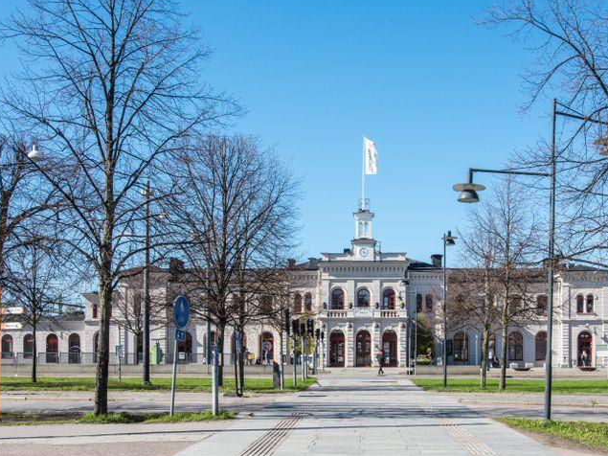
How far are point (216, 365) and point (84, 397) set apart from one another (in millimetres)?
12302

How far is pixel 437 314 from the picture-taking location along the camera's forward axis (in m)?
66.6

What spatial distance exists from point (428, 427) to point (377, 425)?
49.4 inches

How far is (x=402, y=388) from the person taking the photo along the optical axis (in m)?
38.8

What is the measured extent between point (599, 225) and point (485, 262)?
2160cm

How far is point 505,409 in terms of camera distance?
988 inches

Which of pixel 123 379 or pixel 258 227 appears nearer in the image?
pixel 258 227

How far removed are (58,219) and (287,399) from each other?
12.2m

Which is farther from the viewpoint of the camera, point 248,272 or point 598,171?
point 248,272

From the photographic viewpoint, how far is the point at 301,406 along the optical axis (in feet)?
82.8

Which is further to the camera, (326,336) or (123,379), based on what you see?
(326,336)

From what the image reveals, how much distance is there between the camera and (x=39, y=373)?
55.7 m

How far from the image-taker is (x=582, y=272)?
1755 centimetres

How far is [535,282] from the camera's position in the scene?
3336cm

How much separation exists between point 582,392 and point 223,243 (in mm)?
16481

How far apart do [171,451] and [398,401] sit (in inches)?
612

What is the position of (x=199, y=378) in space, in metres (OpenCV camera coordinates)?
(-5.98, 8.66, 46.25)

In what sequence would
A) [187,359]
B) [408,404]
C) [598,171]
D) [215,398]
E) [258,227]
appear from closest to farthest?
1. [598,171]
2. [215,398]
3. [408,404]
4. [258,227]
5. [187,359]

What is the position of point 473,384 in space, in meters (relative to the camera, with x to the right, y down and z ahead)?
(8.50, 7.85, 39.78)

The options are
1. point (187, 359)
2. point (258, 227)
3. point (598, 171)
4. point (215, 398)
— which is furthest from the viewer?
point (187, 359)

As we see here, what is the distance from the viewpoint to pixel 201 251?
83.8 ft

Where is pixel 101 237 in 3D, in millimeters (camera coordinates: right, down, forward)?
(-4897, 225, 19699)

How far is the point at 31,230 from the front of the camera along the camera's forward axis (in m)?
20.1
